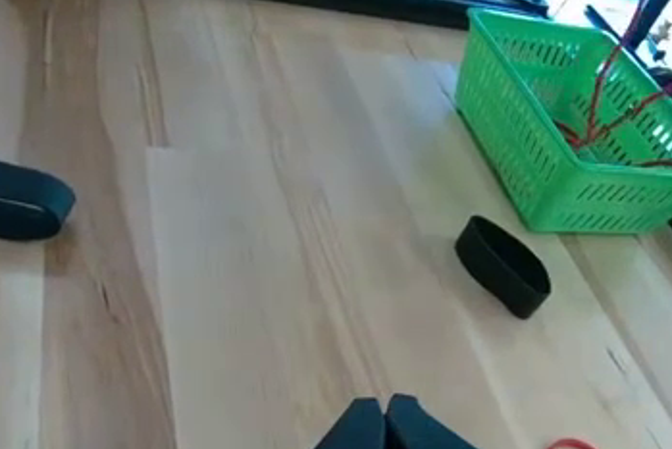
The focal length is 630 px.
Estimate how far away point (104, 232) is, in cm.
26.6
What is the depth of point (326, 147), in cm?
34.8
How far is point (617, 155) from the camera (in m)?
0.40
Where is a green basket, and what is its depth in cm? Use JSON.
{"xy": [534, 58], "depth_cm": 41.3}
